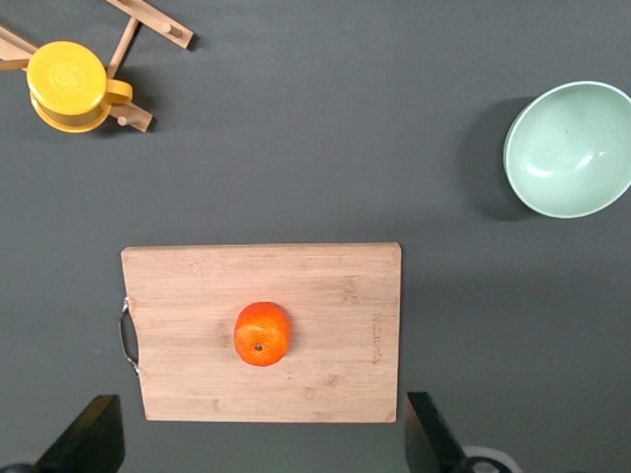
Q: Can you estimate how far pixel x=361, y=26 is from pixel x=384, y=189?
A) 1 inch
B) 2 inches
C) 4 inches
D) 7 inches
A: D
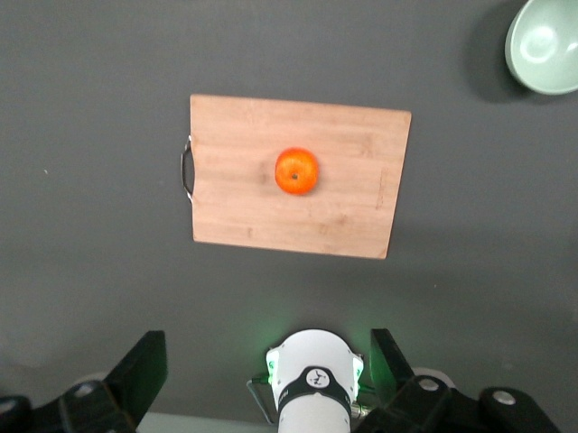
Q: Can you estimate how far pixel x=206, y=229 is from pixel x=186, y=255?
A) 3 inches
B) 5 inches
A: A
